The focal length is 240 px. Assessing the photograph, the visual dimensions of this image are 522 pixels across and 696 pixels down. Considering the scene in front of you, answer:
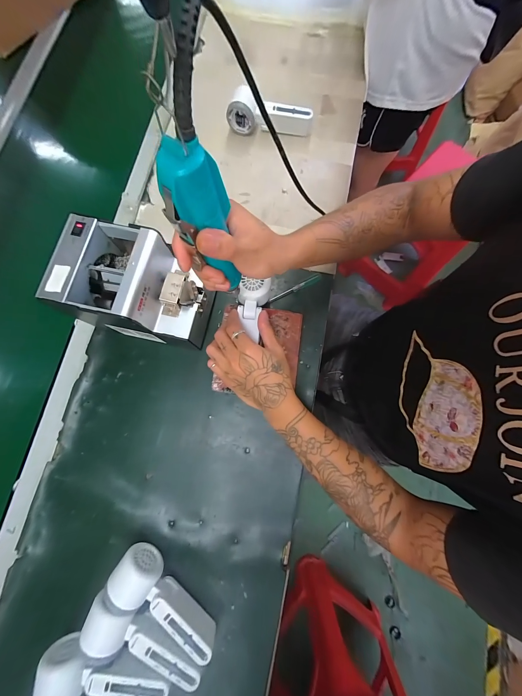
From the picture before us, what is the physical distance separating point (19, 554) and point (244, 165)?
0.778 metres

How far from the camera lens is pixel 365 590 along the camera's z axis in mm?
996

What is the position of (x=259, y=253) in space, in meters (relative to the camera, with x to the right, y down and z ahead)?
(-0.002, -0.097, 0.252)

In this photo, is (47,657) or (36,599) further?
(36,599)

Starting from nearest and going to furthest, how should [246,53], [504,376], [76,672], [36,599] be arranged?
1. [504,376]
2. [76,672]
3. [36,599]
4. [246,53]

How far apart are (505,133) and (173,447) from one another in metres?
1.850

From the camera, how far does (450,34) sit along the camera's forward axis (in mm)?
469

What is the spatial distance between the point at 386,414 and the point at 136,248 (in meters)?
0.488

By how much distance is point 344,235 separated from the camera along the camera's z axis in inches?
12.82

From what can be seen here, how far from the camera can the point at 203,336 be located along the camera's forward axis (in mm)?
430

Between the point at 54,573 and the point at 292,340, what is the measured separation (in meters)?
0.506

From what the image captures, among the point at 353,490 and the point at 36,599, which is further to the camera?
the point at 36,599

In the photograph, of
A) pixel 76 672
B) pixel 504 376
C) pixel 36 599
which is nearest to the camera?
pixel 504 376

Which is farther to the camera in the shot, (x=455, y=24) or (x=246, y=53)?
(x=246, y=53)

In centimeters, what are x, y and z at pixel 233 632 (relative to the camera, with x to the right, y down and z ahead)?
(-3.9, 40.4, 34.8)

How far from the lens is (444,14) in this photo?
0.447 m

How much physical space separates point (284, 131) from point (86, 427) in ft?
2.278

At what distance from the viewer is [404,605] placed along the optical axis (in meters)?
0.984

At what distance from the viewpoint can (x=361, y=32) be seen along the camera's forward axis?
576 mm

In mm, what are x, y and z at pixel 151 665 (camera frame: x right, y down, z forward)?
(-139, 406, 312)

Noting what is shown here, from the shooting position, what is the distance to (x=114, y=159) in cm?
79.0

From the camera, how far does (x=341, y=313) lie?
581 mm

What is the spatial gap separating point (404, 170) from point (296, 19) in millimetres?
924
